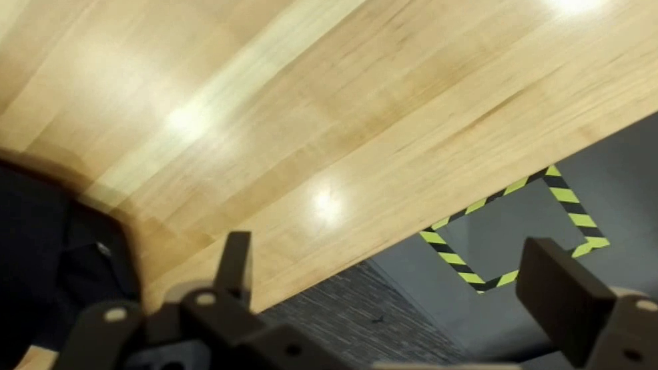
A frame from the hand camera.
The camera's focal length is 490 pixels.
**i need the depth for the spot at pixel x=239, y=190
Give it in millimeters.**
386 mm.

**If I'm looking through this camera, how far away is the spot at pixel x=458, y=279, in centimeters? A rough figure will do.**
199 cm.

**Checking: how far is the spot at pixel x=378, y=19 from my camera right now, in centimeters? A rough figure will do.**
30 cm.

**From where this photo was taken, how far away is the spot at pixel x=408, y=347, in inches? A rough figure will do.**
92 in.

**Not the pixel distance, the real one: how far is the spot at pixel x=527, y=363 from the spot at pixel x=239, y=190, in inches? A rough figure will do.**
86 in.

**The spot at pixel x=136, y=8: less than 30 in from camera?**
Yep.

